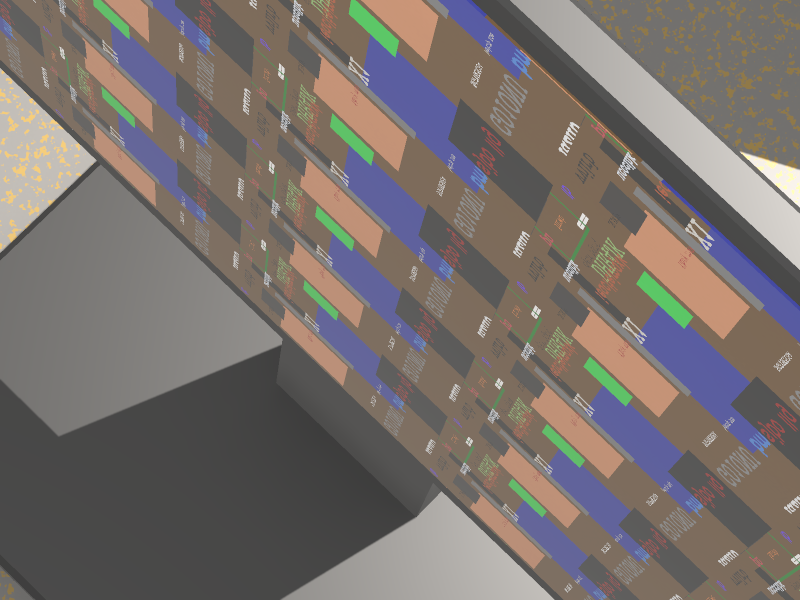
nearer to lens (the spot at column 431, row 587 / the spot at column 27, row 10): the spot at column 27, row 10
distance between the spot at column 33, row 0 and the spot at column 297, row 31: 15 centimeters
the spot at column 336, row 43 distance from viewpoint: 49 centimeters
